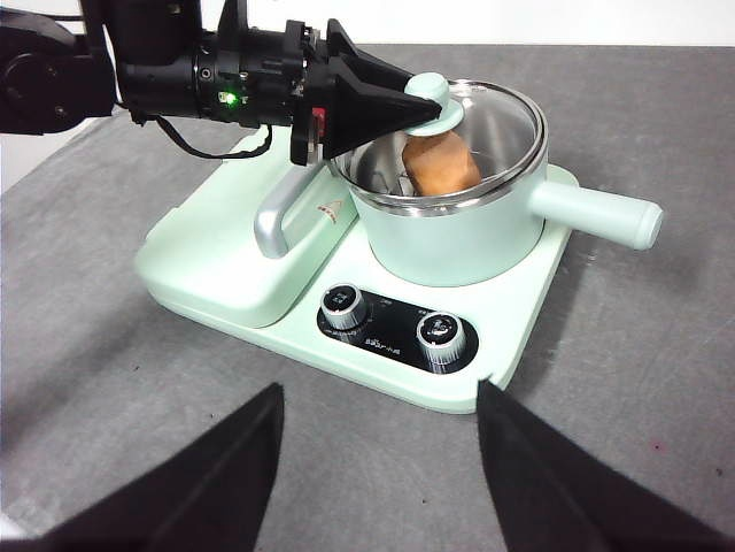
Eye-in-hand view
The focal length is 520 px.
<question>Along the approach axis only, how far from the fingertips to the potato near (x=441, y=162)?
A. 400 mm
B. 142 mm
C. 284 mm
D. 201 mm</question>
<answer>C. 284 mm</answer>
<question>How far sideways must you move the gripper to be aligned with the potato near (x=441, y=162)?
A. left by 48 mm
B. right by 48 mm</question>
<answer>B. right by 48 mm</answer>
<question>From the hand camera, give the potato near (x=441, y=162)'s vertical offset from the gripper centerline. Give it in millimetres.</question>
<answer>up by 10 mm</answer>
